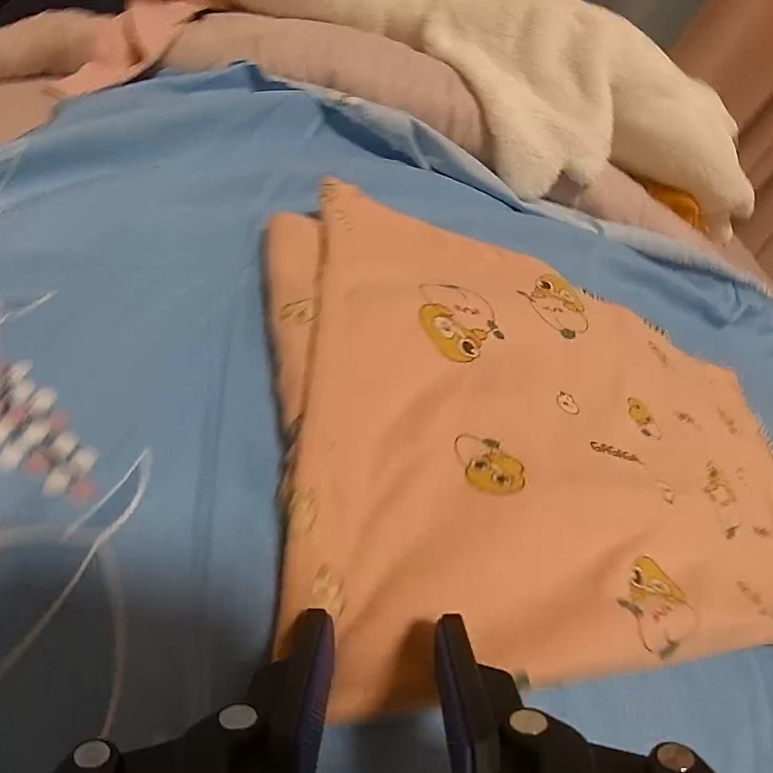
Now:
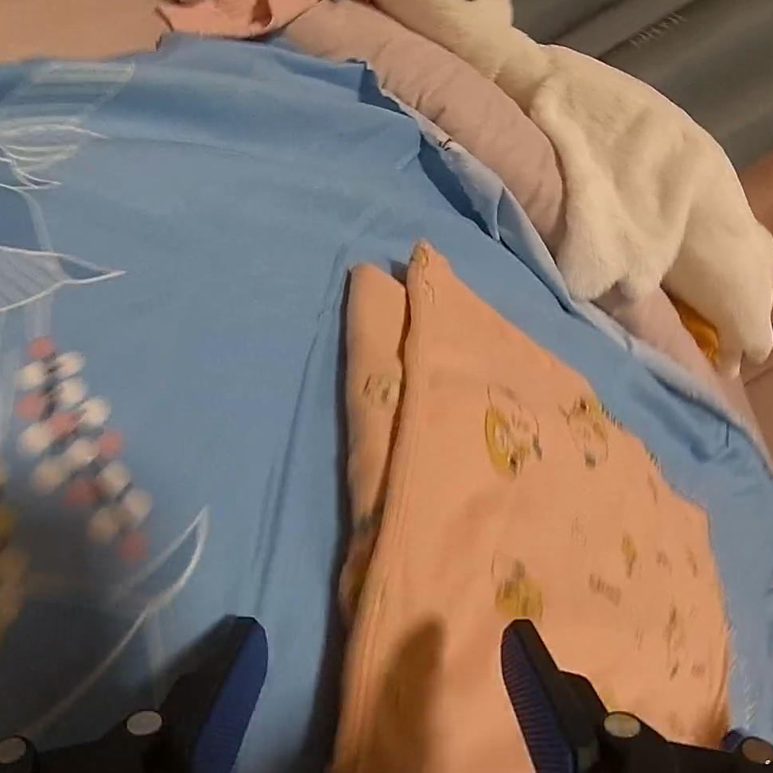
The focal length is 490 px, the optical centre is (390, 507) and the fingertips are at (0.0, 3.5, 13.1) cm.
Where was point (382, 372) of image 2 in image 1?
[299, 299]
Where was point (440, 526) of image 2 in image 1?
[378, 422]
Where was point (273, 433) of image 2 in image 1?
[203, 377]
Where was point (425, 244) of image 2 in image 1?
[331, 180]
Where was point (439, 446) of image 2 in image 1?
[363, 348]
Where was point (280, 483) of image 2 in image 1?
[216, 414]
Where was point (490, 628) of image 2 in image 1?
[463, 506]
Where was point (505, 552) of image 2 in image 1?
[470, 433]
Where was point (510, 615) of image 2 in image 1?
[487, 489]
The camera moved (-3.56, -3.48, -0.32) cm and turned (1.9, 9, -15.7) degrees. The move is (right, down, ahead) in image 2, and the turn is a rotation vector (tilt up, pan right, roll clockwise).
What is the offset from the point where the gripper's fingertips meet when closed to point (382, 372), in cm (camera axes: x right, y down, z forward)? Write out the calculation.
Same point in image 1: (299, 299)
Lens distortion: noticeable, but triangulation still works here
Corrected for the turn = (299, 299) rotated by (-1.9, -9, 15.7) degrees = (279, 284)
Parallax in x = 279 - 382 = -103 px
Pixels from centre = 279 - 390 = -111 px
Depth = (focal length * move right - pixels from centre * move ahead) / parallax = (490 * (-3.56) - (-111) * (-0.32)) / (-103) = (-1744.4 - 35.52) / (-103) = -1779.92 / (-103) = 17.3 cm
Right of the camera = (x - centre x) * depth / focal length = (382 - 390) * 17.3 / 490 = -0.3 cm
Down from the camera = (y - centre y) * depth / focal length = (372 - 507) * 17.3 / 490 = -4.8 cm
Offset = (right, down, depth) - fingertips = (-0.3, -4.8, 17.3) - (0.0, 3.5, 13.1) = (-0.3, -8.3, 4.2) cm
Between the fingers? no
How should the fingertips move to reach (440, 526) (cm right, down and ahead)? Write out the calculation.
Same point in image 1: (378, 422)
Lens distortion: small
Corrected for the turn = (378, 422) rotated by (-1.9, -9, 15.7) degrees = (323, 427)
Parallax in x = 323 - 440 = -117 px
Pixels from centre = 323 - 390 = -67 px
Depth = (focal length * move right - pixels from centre * move ahead) / parallax = (490 * (-3.56) - (-67) * (-0.32)) / (-117) = (-1744.4 - 21.44) / (-117) = -1765.84 / (-117) = 15.1 cm
Right of the camera = (x - centre x) * depth / focal length = (440 - 390) * 15.1 / 490 = 1.5 cm
Down from the camera = (y - centre y) * depth / focal length = (526 - 507) * 15.1 / 490 = 0.6 cm
Offset = (right, down, depth) - fingertips = (1.5, 0.6, 15.1) - (0.0, 3.5, 13.1) = (1.5, -2.9, 2.0) cm
Between the fingers? no
